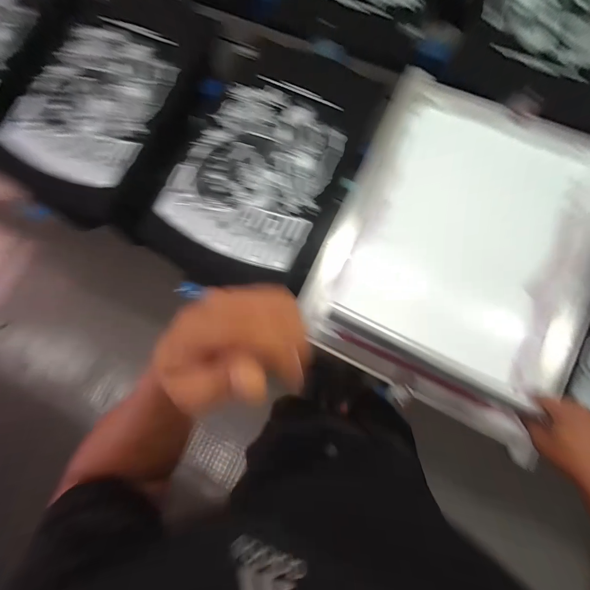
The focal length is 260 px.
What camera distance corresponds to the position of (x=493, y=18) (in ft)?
2.13

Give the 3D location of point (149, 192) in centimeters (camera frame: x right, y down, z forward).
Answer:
(-43.5, -30.7, 76.4)

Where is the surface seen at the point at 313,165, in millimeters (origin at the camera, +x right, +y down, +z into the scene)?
(45, -321, 631)

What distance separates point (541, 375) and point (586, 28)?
0.83m

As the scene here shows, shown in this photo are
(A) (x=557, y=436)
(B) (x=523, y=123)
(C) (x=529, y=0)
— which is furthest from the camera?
(C) (x=529, y=0)

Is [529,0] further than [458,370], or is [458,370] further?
[529,0]

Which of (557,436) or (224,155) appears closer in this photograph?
(557,436)

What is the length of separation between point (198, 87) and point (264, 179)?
1.553ft

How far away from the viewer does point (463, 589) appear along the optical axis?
178 mm

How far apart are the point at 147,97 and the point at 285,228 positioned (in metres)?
0.53

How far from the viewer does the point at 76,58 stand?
2.235 ft

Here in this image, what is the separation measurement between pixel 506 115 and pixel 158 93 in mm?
872

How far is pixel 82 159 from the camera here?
0.67m

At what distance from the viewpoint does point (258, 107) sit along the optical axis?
2.152ft

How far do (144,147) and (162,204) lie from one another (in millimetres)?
243

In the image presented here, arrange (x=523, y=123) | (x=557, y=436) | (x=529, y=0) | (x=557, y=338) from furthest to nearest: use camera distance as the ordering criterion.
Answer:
(x=529, y=0)
(x=523, y=123)
(x=557, y=338)
(x=557, y=436)

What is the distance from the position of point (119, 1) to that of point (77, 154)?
1.511 feet

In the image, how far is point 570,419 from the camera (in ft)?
1.17

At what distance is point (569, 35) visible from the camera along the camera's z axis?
0.62m

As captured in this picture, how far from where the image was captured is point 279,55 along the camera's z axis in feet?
2.68

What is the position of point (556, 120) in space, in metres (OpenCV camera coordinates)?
(0.578, -0.385, 0.564)

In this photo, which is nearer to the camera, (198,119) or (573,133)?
(573,133)

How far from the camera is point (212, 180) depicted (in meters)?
0.63
